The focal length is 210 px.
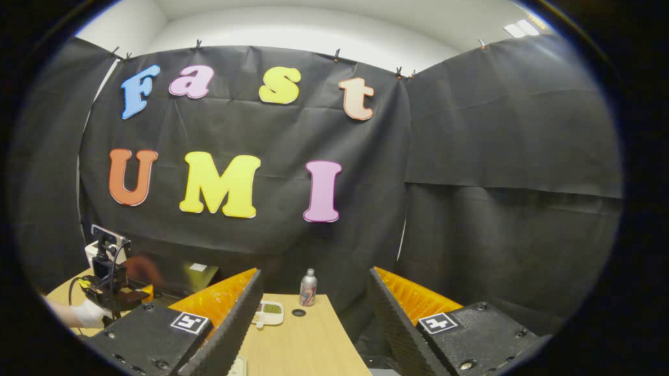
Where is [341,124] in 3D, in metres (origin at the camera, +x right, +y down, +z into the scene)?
(0.039, -0.341, 0.949)

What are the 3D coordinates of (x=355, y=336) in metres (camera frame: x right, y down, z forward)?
(0.160, 1.006, 0.938)

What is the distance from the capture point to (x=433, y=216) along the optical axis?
81.4 cm

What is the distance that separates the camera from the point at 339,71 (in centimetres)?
102.1

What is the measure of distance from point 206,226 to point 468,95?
1.323 meters

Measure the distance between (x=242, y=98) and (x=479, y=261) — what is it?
125.4 centimetres

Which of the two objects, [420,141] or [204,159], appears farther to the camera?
[420,141]

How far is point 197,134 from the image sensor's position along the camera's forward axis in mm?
749

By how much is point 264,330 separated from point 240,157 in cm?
76.8

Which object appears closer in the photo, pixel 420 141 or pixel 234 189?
pixel 234 189

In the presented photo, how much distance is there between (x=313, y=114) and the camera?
0.917 meters

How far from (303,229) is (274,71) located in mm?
911

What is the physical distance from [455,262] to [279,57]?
140.7 cm

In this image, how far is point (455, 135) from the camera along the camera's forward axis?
76.7 cm

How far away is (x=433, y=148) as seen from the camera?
87.3 centimetres

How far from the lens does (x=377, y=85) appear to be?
1.063 m

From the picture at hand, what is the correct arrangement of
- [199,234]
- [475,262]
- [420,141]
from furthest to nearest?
[420,141]
[199,234]
[475,262]

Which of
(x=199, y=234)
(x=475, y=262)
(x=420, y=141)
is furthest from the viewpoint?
(x=420, y=141)

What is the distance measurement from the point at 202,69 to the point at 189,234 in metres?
0.966

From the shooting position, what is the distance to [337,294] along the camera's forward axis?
0.895 metres

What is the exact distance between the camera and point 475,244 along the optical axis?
1.940ft

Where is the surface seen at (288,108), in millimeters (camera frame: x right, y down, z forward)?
(-207, -426, 895)

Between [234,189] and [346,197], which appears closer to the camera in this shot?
[234,189]
